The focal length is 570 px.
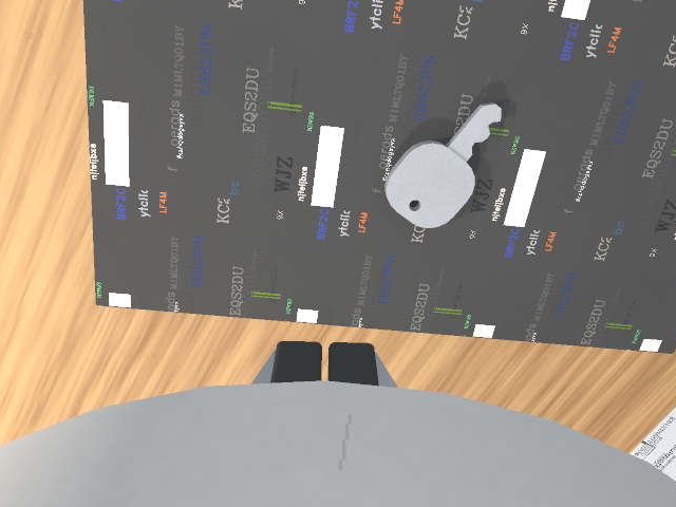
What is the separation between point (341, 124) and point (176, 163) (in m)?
0.055

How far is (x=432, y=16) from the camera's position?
0.172 m

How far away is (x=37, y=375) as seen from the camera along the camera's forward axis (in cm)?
23.2

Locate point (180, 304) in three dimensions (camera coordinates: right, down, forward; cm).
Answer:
(-5.8, 1.9, 20.7)

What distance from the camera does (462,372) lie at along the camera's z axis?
9.71 inches

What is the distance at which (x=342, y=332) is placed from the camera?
0.234 metres

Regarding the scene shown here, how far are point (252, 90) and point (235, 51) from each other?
1.3 centimetres

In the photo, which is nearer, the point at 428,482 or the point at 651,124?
the point at 428,482

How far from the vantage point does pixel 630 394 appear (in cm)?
25.8

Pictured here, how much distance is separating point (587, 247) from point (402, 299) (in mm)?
69

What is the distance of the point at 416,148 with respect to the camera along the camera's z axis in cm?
18.5

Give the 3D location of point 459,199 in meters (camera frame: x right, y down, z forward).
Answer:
(0.041, -0.018, 0.193)

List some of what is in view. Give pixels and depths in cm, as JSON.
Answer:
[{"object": "book", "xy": [339, 91], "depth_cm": 17.9}, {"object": "key", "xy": [438, 172], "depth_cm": 18.9}]

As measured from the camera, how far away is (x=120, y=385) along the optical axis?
0.237 m

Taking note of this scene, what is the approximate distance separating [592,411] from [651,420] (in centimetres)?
3.0

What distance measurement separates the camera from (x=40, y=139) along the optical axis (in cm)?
19.3

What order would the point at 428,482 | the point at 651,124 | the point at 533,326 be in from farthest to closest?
the point at 533,326, the point at 651,124, the point at 428,482
